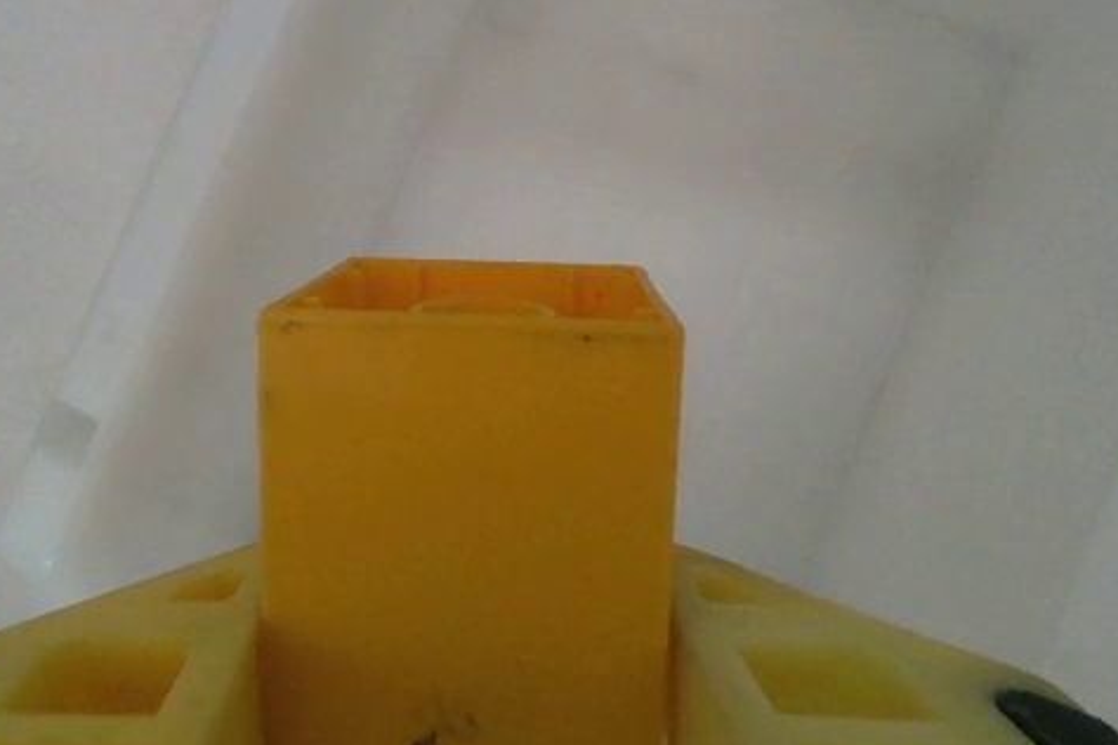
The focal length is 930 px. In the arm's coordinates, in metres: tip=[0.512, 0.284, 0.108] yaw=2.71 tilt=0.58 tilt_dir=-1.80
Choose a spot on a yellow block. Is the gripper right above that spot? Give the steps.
Yellow block: pixel (465, 519)
Going straight down, the gripper lands at: (468, 590)
Error right in the image ≈ 0.003 m
Error up in the image ≈ 0.011 m
Image right, in the arm's axes = (cos(yaw), sin(yaw)) = (cos(2.71), sin(2.71)) = (-0.908, 0.418)
Image up, in the arm's axes = (-sin(yaw), cos(yaw)) = (-0.418, -0.908)
Move = error right × image right + error up × image up = 0.003 × (-0.908, 0.418) + 0.011 × (-0.418, -0.908) = (-0.007, -0.009) m
New position = tip + move = (0.512, 0.284) + (-0.007, -0.009) = (0.505, 0.275) m
Distance to move = √((-0.007)² + (-0.009)²) = 0.011 m
Lined up (within 0.02 m)? 0.011 < 0.02, so yes
